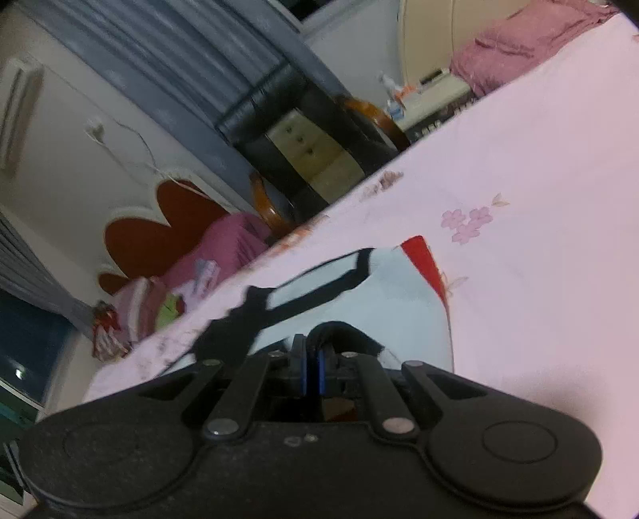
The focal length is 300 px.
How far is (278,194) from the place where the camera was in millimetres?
1265

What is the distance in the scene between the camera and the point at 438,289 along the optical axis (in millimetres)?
180

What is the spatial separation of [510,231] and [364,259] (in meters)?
0.12

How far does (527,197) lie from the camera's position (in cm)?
16.7

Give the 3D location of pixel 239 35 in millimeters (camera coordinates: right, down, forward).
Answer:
(-320, -1011, 952)

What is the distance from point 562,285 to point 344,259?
176 millimetres

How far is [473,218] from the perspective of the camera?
7.65 inches

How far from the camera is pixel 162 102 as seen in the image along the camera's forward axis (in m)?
1.12

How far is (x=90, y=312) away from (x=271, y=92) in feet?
6.57

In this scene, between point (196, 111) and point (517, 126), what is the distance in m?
1.34

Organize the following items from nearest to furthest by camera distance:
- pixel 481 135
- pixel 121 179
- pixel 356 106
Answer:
pixel 481 135 < pixel 356 106 < pixel 121 179

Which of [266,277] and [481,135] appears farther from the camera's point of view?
[266,277]

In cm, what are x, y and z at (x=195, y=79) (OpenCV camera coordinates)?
(-53.4, -86.0, 105.9)

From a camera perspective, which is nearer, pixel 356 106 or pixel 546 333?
pixel 546 333

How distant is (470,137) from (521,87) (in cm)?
10.3

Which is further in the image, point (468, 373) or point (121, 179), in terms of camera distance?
point (121, 179)

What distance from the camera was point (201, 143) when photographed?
4.213 feet

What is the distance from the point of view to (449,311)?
17.2 centimetres

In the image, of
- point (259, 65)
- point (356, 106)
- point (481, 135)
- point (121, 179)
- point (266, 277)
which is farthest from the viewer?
point (121, 179)

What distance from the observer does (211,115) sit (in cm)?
117.8

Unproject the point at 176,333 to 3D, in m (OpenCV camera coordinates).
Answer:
(-0.222, 0.100, 0.438)

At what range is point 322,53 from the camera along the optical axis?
111.9cm

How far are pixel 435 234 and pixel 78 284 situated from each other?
254.9 centimetres
